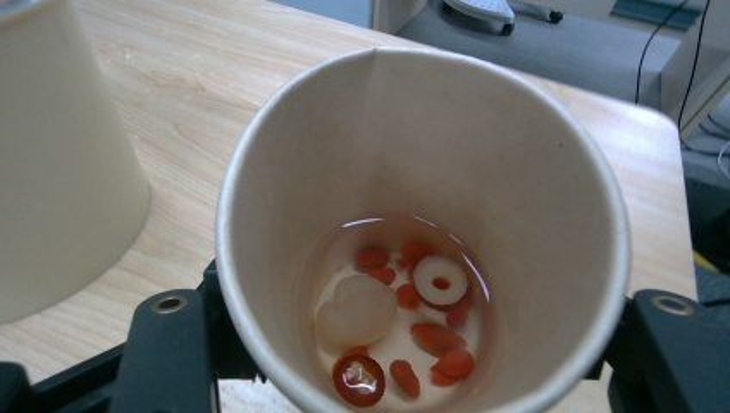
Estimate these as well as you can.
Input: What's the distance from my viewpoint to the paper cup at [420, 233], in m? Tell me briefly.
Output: The paper cup at [420, 233] sits about 0.16 meters away.
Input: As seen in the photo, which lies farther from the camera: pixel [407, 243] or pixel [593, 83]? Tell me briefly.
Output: The more distant is pixel [593, 83].
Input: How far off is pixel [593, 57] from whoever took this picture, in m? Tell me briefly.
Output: It's 1.70 meters away.
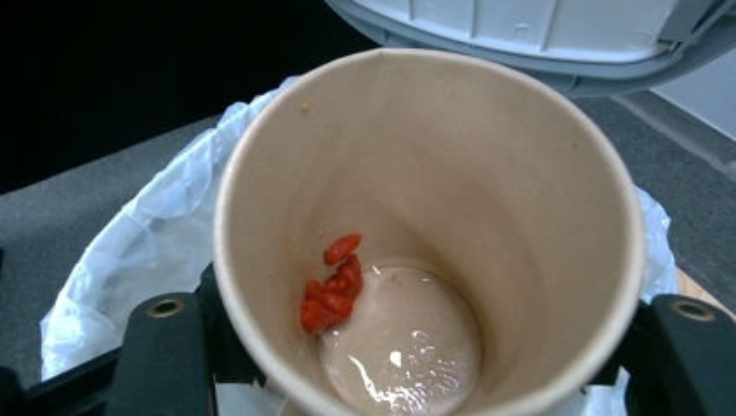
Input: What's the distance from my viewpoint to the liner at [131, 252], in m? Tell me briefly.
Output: The liner at [131, 252] sits about 0.16 meters away.
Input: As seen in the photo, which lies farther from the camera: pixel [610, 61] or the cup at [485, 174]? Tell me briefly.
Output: The more distant is pixel [610, 61].
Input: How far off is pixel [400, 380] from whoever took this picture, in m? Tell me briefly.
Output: It's 0.14 meters away.
